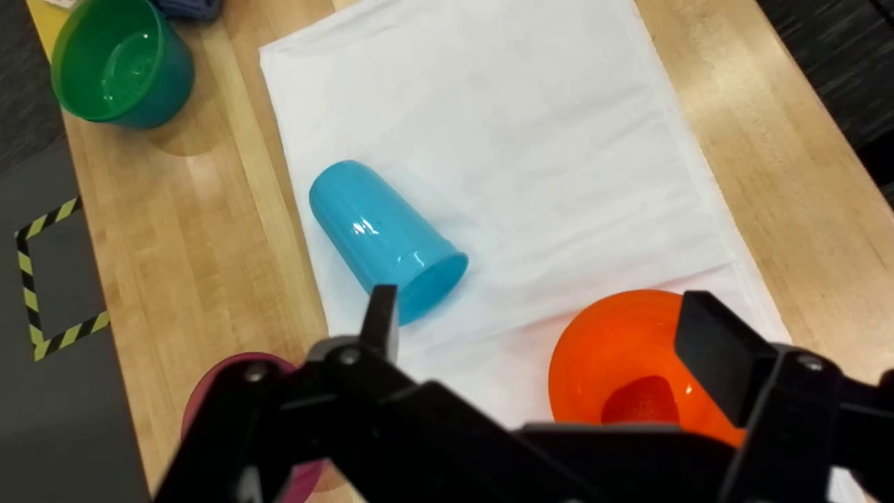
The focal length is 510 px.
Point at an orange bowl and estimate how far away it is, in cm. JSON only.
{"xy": [622, 381], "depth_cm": 33.8}
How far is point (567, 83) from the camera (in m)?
0.398
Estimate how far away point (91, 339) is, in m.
1.806
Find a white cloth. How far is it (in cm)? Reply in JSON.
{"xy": [498, 100], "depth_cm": 41.0}
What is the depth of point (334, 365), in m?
0.109
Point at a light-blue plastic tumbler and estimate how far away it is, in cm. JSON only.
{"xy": [395, 252], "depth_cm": 34.2}
